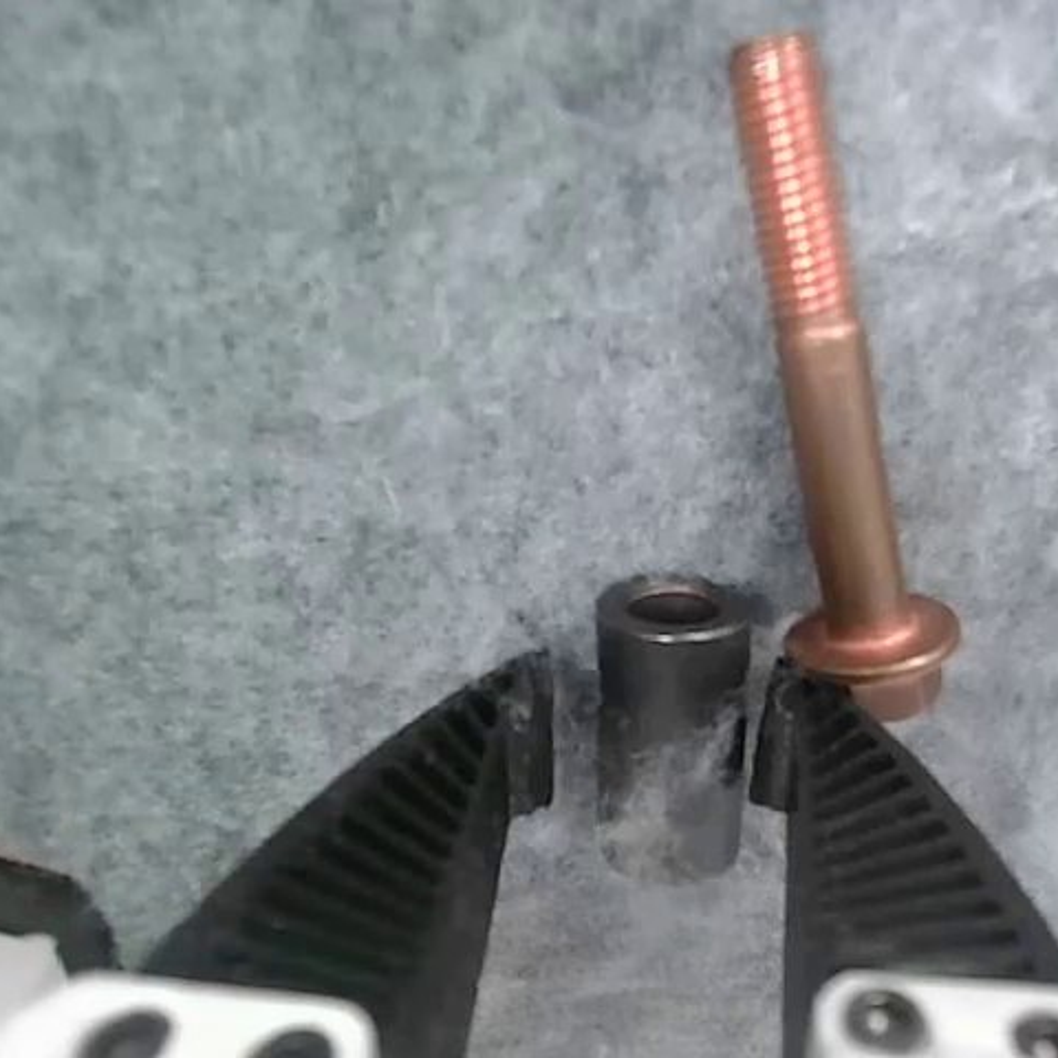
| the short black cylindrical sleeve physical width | 17 mm |
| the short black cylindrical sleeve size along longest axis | 37 mm |
